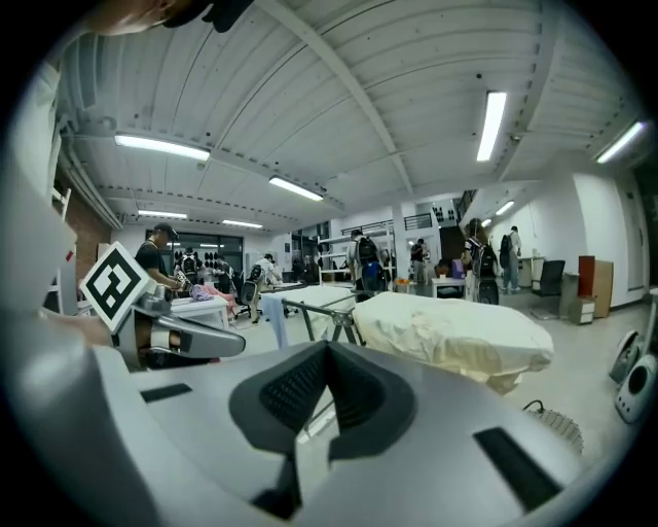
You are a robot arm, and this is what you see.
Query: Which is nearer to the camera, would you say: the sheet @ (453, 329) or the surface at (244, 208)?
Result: the sheet @ (453, 329)
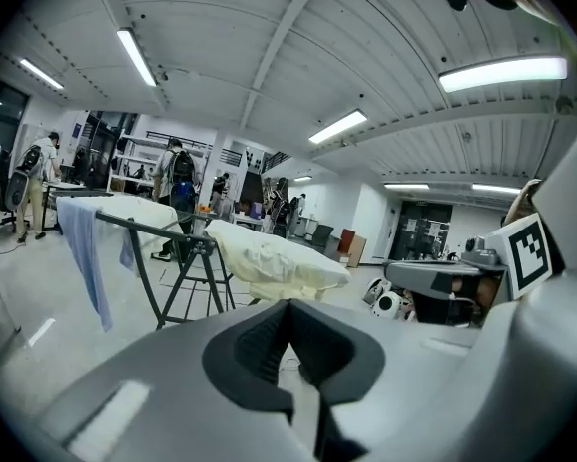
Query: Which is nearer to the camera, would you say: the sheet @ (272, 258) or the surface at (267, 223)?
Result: the sheet @ (272, 258)
